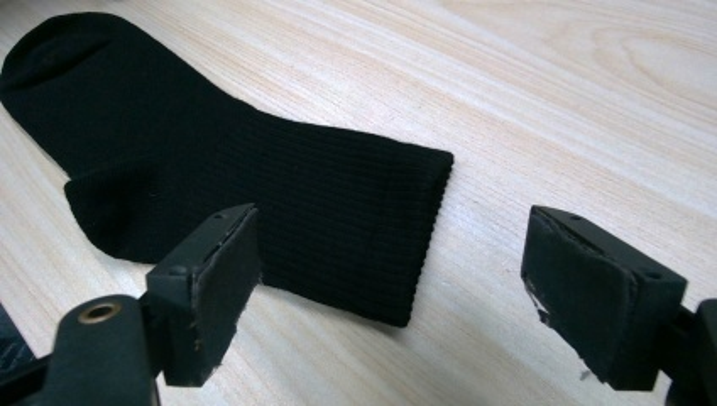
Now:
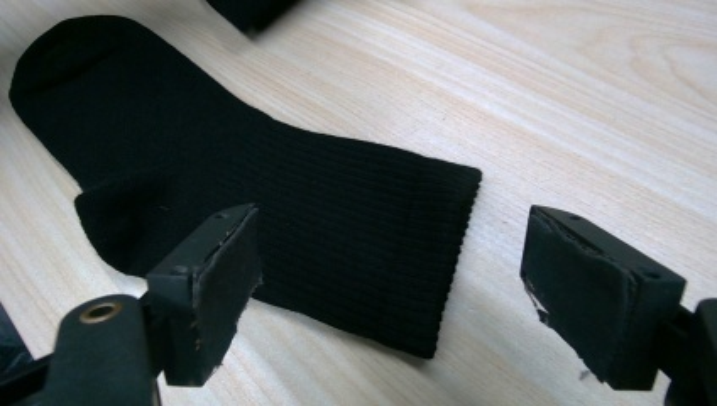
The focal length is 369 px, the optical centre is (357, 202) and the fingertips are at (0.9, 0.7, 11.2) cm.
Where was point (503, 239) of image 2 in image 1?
[473, 217]
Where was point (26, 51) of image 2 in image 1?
[13, 48]
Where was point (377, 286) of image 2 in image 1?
[355, 262]
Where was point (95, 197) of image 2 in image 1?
[84, 184]
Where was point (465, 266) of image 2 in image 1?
[438, 243]
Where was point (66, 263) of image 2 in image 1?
[56, 249]
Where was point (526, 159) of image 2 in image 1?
[496, 144]
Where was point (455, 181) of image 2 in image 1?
[429, 164]
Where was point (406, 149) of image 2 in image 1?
[383, 136]
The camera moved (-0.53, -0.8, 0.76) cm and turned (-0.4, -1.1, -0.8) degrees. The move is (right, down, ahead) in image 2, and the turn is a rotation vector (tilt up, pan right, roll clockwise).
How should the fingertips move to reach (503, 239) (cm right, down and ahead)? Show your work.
In image 1: (473, 217)
Lens distortion: small
Without the rotation = (473, 217) rotated by (0.4, 1.1, 0.8) degrees = (481, 216)
Disparity in y = 216 - 239 = -23 px
Pixels from centre = 216 - 202 = 14 px
Depth = (focal length × move down - pixels from centre × move ahead) / disparity = (369 × (-0.8) - 14 × 0.76) / (-23) = (-295.2 - 10.64) / (-23) = -305.84 / (-23) = 13.3 cm
Right of the camera = (x - centre x) × depth / focal length = (503 - 357) × 13.3 / 369 = 5.3 cm
Down from the camera = (y - centre y) × depth / focal length = (239 - 202) × 13.3 / 369 = 1.3 cm
Offset = (right, down, depth) - fingertips = (5.3, 1.3, 13.3) - (0.9, 0.7, 11.2) = (4.4, 0.6, 2.1) cm
Between the fingers? no
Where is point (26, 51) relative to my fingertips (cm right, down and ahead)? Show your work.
In image 1: (13, 48)
Lens distortion: small
Without the rotation = (13, 48) rotated by (0.4, 1.1, 0.8) degrees = (27, 43)
Disparity in y = 43 - 51 = -8 px, too small to triangulate
Depth ≈ 20.8 cm
Right of the camera ≈ -18.9 cm
Down from the camera ≈ -8.6 cm
Offset = (right, down, depth) - fingertips = (-18.9, -8.6, 20.8) - (0.9, 0.7, 11.2) = (-19.8, -9.3, 9.6) cm
Between the fingers? no
